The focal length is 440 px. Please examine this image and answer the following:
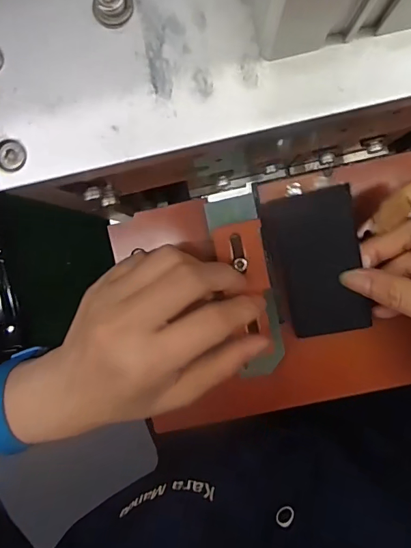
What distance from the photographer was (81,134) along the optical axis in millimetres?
133

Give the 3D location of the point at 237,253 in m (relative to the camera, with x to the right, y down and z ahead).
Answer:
(0.019, -0.012, 0.257)

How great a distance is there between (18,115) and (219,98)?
6.2 centimetres

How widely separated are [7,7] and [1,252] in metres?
0.273

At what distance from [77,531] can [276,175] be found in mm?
261

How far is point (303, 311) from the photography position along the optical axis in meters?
0.264

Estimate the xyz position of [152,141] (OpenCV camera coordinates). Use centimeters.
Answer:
(-1.6, -4.1, 13.3)

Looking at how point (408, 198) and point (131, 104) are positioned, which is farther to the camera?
point (408, 198)

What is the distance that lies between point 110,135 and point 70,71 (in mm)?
23

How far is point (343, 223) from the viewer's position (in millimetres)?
244

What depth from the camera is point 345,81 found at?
0.429 feet

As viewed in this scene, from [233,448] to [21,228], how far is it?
10.02 inches

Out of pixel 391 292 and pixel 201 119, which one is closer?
pixel 201 119

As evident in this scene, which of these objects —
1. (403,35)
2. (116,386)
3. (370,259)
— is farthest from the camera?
(370,259)

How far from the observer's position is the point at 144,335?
205mm

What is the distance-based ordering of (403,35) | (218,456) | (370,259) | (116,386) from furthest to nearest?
(218,456), (370,259), (116,386), (403,35)

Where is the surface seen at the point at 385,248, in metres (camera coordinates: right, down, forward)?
(0.101, -0.014, 0.245)

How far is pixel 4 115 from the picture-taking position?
0.134 meters

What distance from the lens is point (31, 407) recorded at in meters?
0.255

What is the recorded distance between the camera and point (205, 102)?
13.2 centimetres

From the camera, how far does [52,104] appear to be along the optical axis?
13.3 centimetres

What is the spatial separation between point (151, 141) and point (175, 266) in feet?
0.285

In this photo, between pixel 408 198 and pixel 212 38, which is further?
pixel 408 198
